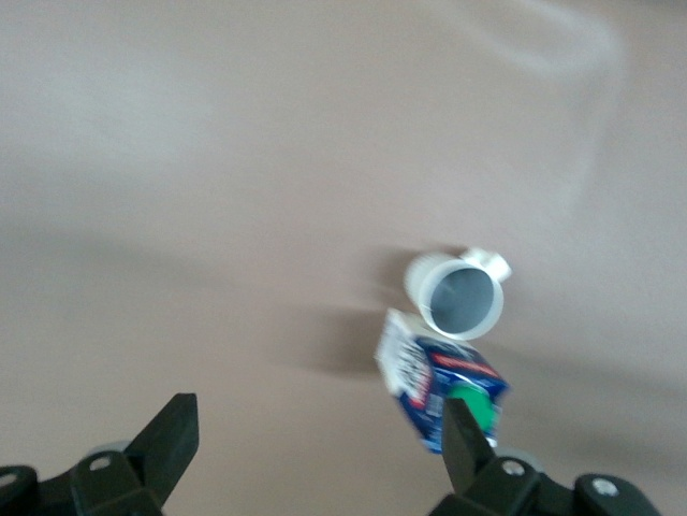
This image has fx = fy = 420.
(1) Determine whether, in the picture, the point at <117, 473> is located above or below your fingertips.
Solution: below
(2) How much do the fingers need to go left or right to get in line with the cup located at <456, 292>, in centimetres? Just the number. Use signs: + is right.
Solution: 14.6
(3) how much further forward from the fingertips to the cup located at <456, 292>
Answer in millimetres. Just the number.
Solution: 354
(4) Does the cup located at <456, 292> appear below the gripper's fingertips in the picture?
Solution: no
